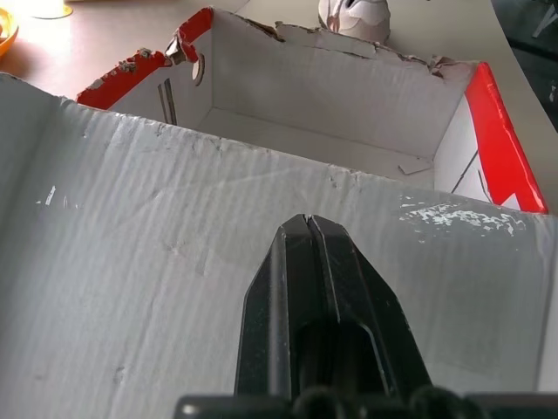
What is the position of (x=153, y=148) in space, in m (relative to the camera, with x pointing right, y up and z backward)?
(-0.046, 0.023, -0.126)

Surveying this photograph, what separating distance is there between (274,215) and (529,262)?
8.6cm

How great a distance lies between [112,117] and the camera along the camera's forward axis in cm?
13.1

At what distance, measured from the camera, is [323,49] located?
0.229 meters

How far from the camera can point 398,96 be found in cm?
23.5

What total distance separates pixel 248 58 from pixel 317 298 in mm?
219

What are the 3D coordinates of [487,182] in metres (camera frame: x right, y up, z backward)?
(0.099, 0.014, -0.163)

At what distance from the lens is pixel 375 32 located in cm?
34.6

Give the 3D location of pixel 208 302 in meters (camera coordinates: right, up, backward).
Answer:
(-0.023, -0.029, -0.112)

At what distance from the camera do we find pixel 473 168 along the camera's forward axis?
0.182m

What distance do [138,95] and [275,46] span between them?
0.104 m

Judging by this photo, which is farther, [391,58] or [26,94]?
[391,58]

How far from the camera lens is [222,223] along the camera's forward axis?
11.8cm

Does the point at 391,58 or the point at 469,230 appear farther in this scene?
the point at 391,58

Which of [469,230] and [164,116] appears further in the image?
[164,116]

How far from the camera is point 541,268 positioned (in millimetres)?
112

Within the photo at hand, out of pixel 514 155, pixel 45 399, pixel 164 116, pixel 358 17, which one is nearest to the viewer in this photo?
pixel 45 399

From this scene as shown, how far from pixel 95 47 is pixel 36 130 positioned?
0.819 feet

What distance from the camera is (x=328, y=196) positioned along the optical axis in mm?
120

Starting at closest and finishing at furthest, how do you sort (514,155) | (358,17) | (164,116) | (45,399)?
1. (45,399)
2. (514,155)
3. (164,116)
4. (358,17)

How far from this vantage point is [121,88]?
0.165 m
